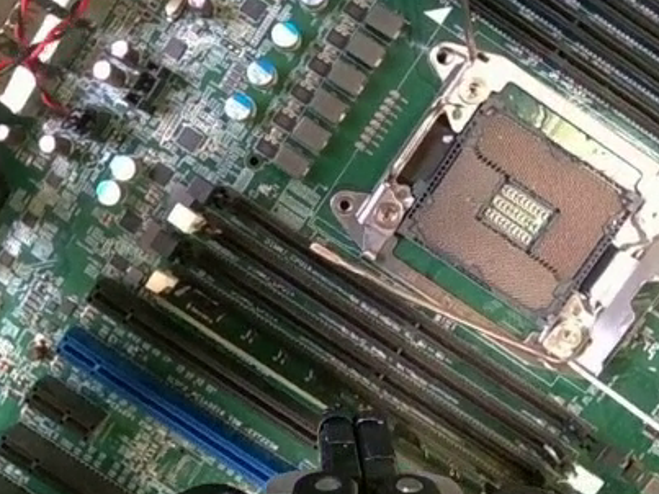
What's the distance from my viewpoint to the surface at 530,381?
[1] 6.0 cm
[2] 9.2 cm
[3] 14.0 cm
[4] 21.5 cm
[4]
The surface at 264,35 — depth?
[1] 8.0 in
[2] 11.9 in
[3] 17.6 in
[1]
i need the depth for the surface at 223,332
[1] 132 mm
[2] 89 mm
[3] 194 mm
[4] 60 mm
[3]
